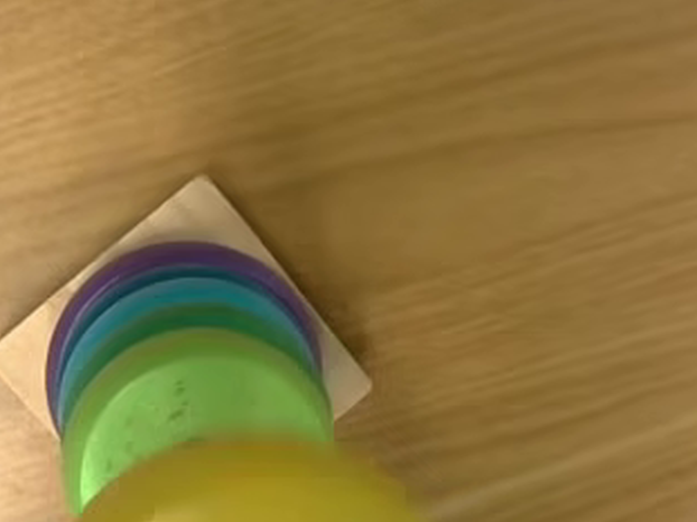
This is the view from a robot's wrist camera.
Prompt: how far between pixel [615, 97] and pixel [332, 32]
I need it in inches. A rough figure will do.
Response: 4 inches.

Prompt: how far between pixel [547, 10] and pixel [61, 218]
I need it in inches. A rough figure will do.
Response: 6 inches.

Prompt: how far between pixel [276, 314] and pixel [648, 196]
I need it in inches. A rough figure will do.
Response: 6 inches.

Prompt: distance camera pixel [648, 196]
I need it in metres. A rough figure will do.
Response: 0.31 metres.

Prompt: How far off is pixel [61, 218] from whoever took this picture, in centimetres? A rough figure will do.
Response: 26 centimetres.

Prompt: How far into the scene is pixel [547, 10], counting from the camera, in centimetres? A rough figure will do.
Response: 29 centimetres.

